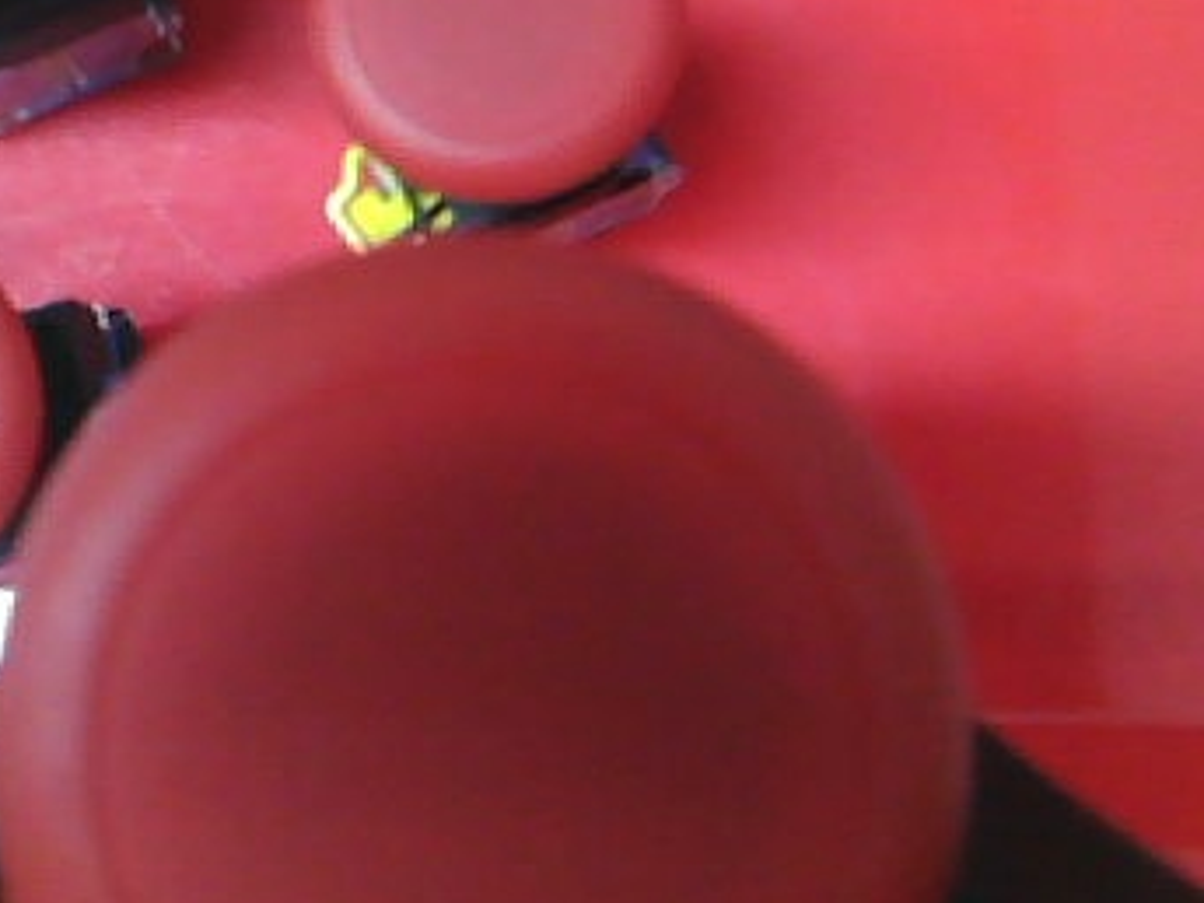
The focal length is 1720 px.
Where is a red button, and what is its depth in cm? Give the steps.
Pixel: (474, 701)
Edge pixels: (5, 665), (957, 665)
Size in pixels = 957 - 5 = 952 px
Actual size ≈ 3.9 cm
Depth = focal length * actual size / size in pixels = 1720 * 3.9 / 952 = 7.0 cm
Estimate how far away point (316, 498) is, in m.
0.067
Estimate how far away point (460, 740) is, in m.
0.066
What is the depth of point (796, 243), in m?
0.239
